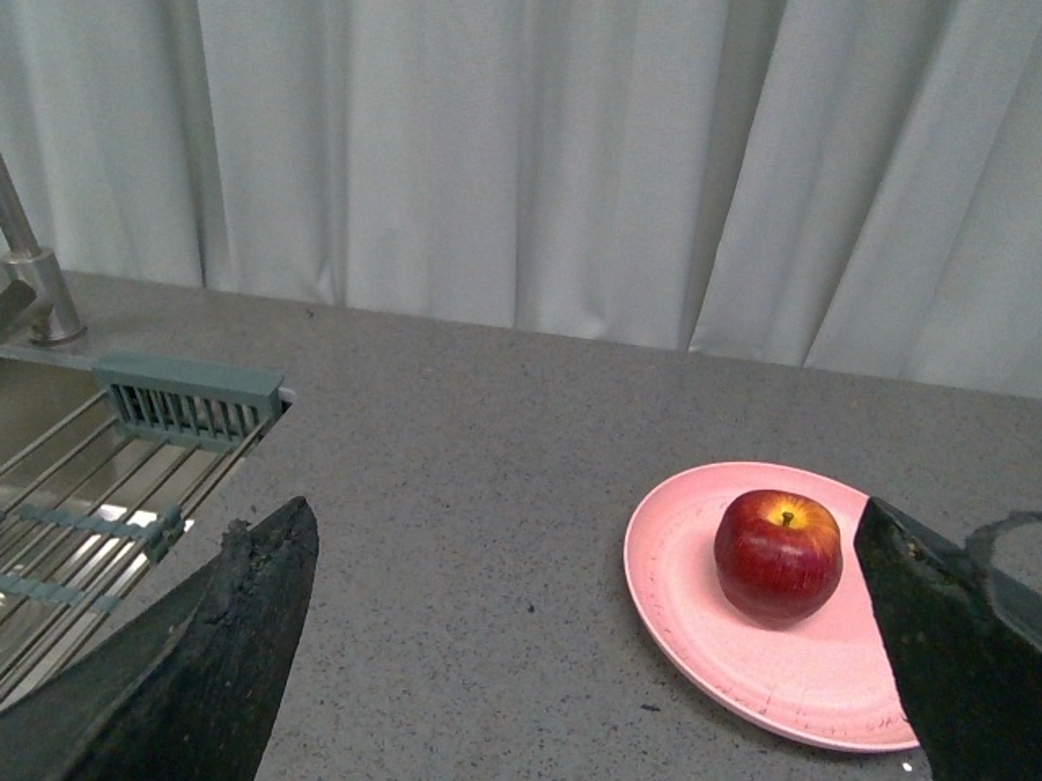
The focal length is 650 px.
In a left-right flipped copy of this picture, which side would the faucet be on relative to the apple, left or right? Right
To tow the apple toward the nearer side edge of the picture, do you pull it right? Yes
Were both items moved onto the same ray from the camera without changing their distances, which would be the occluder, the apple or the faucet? The apple
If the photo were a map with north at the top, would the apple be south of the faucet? Yes
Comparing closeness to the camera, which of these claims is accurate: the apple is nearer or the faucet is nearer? The apple is nearer
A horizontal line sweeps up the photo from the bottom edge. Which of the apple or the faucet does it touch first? The apple
